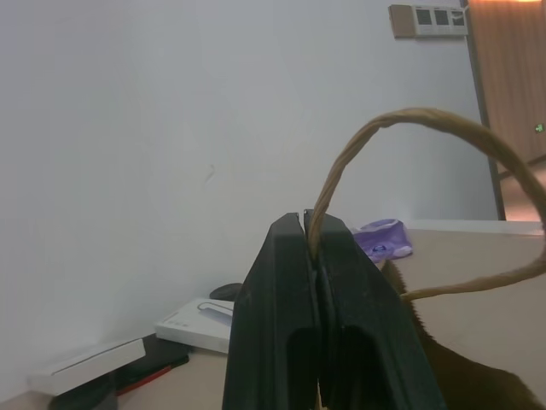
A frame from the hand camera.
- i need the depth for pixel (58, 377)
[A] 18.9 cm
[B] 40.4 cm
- B
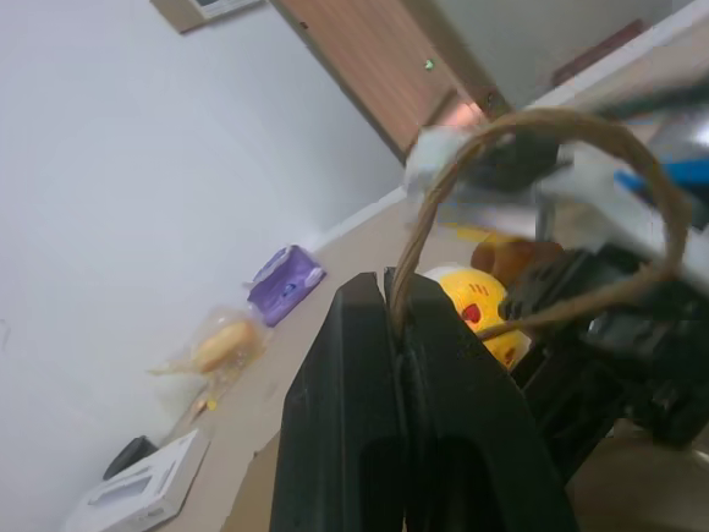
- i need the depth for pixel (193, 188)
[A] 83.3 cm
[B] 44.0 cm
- A
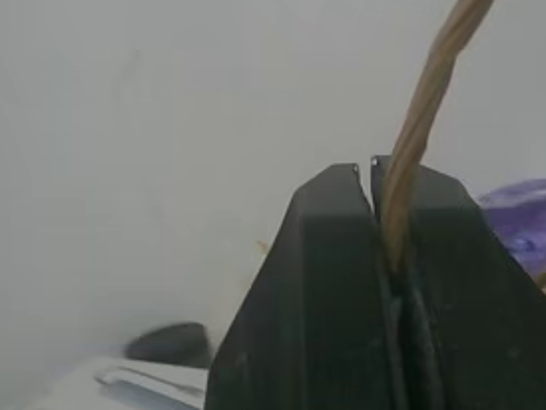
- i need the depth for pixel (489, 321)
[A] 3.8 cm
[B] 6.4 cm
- B
